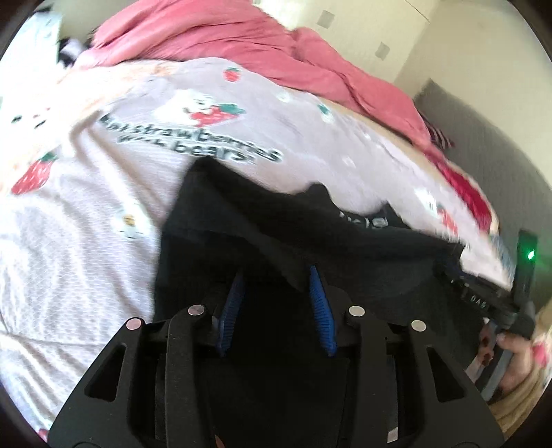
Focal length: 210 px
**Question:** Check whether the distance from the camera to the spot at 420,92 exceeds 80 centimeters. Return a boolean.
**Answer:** true

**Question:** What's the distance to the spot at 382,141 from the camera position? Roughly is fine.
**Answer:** ~55 centimeters

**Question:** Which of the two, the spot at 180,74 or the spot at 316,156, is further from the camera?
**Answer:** the spot at 180,74

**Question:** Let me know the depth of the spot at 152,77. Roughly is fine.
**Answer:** ~33 centimeters

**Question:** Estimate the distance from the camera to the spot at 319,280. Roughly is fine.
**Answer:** ~10 centimeters

